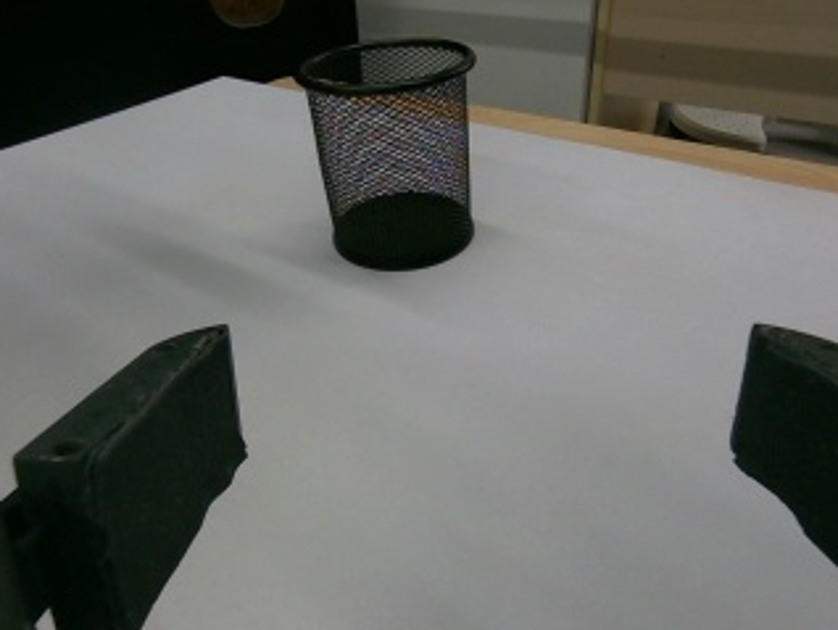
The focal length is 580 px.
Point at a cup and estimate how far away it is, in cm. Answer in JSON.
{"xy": [386, 85], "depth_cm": 25.3}
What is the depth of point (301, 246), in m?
0.339
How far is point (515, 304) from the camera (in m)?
0.283
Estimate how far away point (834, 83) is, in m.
1.172
